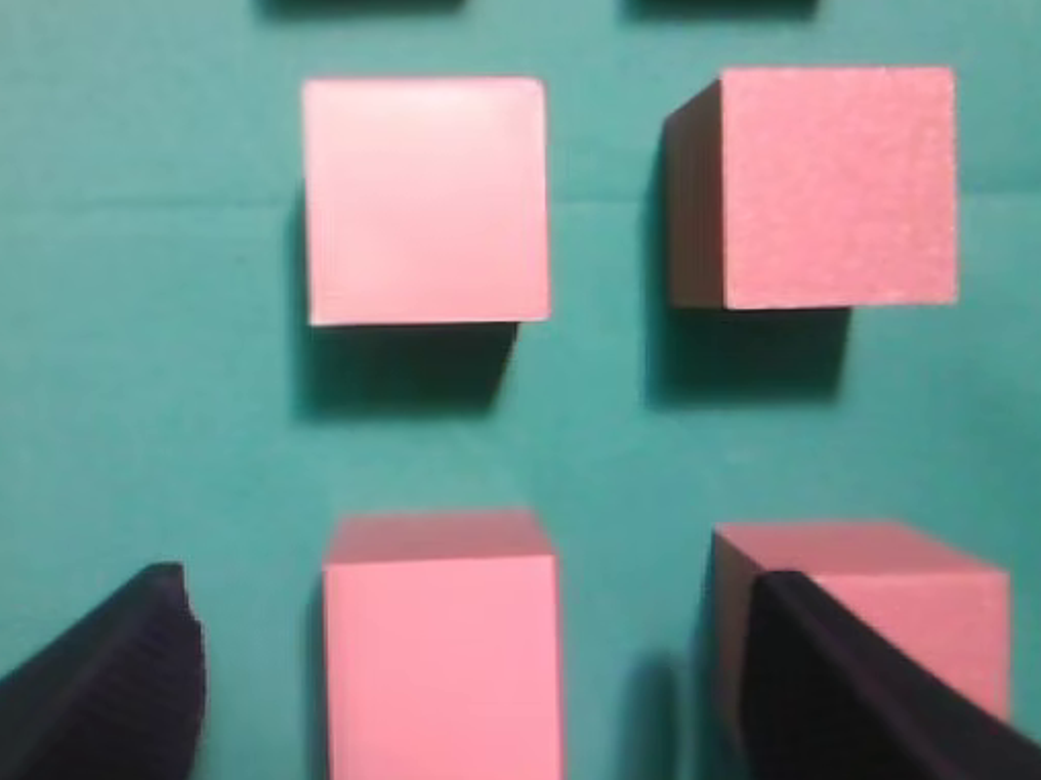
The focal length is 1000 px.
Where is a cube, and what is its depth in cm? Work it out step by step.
Location: (439, 600)
Opposite edges: (327, 660), (558, 651)
Size in pixels = √((558 − 327)² + (660 − 651)²) = 231 px
Physical size ≈ 2.9 cm
Distance from the camera = focal length × physical size ÷ size in pixels = 1000 × 2.9 ÷ 231 = 12.6 cm
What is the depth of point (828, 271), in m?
0.129
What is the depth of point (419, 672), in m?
0.126
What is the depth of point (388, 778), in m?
0.126
